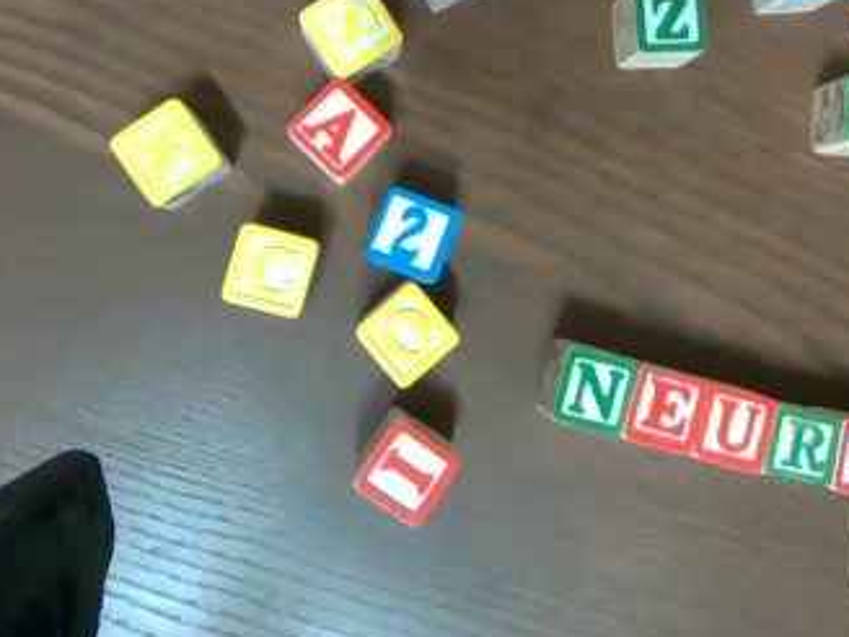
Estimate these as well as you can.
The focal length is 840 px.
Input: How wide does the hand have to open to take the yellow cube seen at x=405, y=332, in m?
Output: 0.030 m
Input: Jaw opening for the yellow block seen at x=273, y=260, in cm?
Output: 2.9 cm
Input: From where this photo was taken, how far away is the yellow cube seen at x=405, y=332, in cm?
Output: 32.0 cm
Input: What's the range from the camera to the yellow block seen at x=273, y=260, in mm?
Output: 314 mm
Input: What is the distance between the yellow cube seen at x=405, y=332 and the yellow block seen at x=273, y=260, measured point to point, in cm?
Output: 5.6 cm
